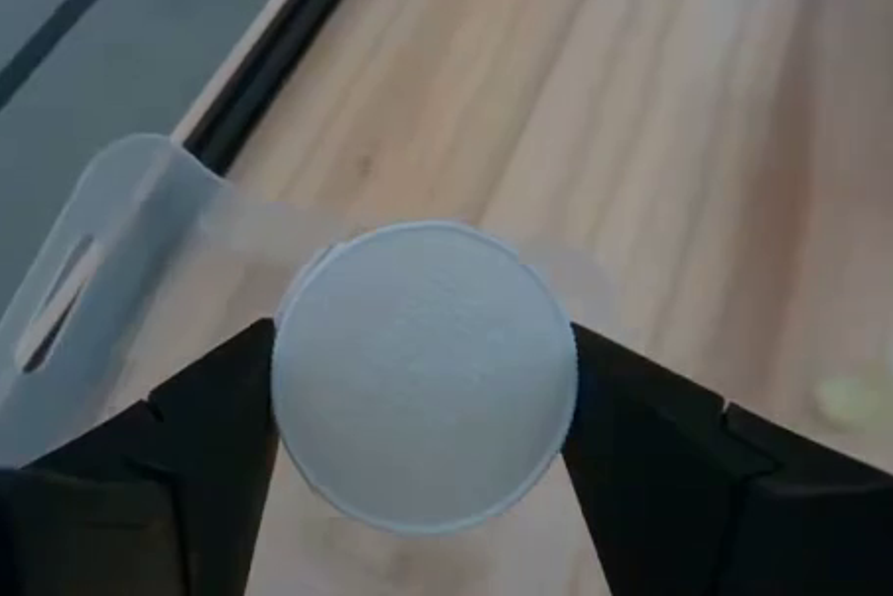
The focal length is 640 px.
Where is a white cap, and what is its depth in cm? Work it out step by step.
Position in the image: (424, 348)
Edges: (424, 223), (424, 533)
Size in pixels = 533 - 223 = 310 px
Physical size: about 4.4 cm
Depth = focal length * physical size / size in pixels = 640 * 4.4 / 310 = 9.1 cm
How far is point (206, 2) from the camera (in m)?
1.567
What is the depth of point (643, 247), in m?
0.306
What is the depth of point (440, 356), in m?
0.089
